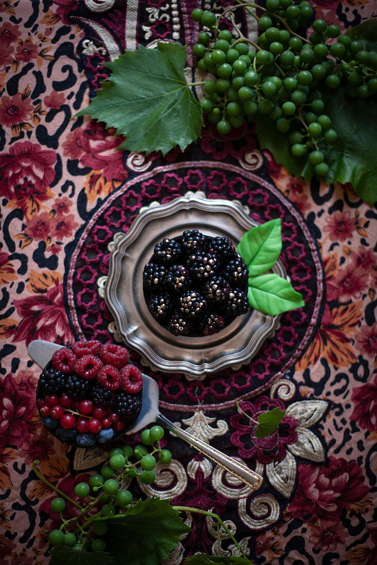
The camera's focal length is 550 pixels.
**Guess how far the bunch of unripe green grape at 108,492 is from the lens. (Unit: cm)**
42.1 centimetres.

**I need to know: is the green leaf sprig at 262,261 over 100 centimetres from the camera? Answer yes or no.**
No.

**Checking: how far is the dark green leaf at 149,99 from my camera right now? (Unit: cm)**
47.4 centimetres.

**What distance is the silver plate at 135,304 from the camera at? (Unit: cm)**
46.3 centimetres.

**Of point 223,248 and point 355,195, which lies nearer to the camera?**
Point 223,248.

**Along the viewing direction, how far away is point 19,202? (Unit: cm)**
48.4 centimetres.

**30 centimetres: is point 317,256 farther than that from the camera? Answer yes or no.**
Yes.

